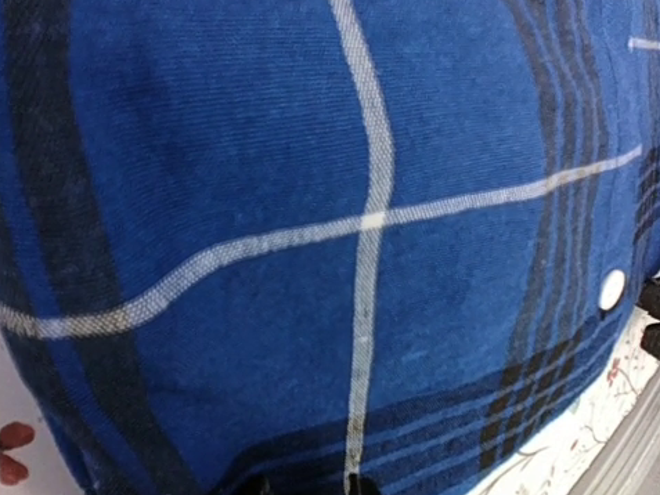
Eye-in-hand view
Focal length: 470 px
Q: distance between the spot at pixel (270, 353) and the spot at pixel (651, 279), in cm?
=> 23.6 cm
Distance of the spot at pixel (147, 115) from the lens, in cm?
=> 5.8 cm
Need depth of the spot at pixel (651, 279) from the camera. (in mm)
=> 220 mm
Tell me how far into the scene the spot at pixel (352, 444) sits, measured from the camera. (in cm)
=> 9.4 cm
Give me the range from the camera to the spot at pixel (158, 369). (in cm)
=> 6.5 cm
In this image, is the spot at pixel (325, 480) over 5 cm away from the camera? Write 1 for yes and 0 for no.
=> 1
